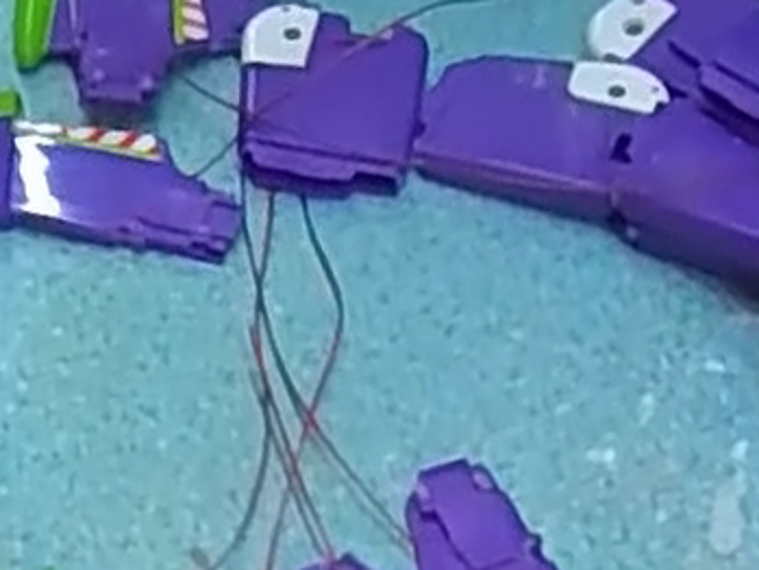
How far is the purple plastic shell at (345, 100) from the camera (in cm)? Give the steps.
Edges: (312, 7), (312, 195)
Actual size ≈ 5.3 cm
Size in pixels = 195 - 7 = 188 px
Focal length ≈ 1490 px
Depth = focal length × actual size / size in pixels = 1490 × 5.3 / 188 = 42.0 cm
